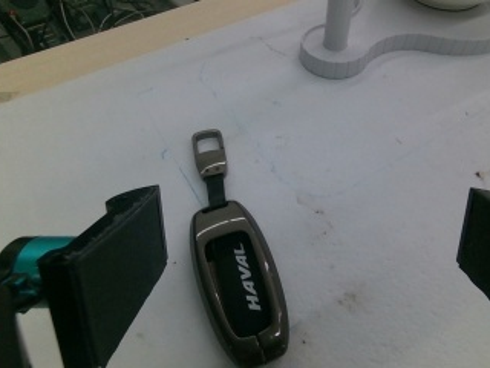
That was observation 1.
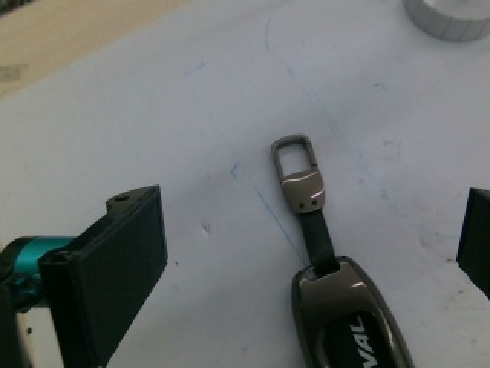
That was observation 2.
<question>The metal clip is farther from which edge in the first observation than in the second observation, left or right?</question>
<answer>right</answer>
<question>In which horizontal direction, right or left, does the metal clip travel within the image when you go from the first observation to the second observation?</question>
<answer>right</answer>
